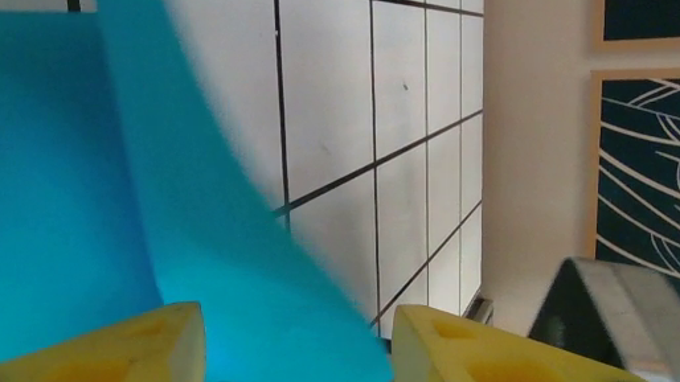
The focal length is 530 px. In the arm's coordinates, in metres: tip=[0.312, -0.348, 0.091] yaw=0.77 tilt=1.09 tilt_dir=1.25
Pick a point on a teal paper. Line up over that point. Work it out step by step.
Teal paper: pixel (7, 251)
Going straight down, the gripper lands at: (31, 265)
Offset right in the image ≈ -0.006 m
Offset up in the image ≈ 0.004 m
Image right, in the arm's axes = (cos(yaw), sin(yaw)) = (cos(0.77), sin(0.77)) = (0.718, 0.696)
Image up, in the arm's axes = (-sin(yaw), cos(yaw)) = (-0.696, 0.718)
Move = offset right × image right + offset up × image up = -0.006 × (0.718, 0.696) + 0.004 × (-0.696, 0.718) = (-0.007, -0.001) m
Target = tip + move = (0.312, -0.348) + (-0.007, -0.001) = (0.305, -0.349) m
Distance to move = √((-0.007)² + (-0.001)²) = 0.007 m
Lined up before moving (within 0.02 m)? 0.007 < 0.02, so yes
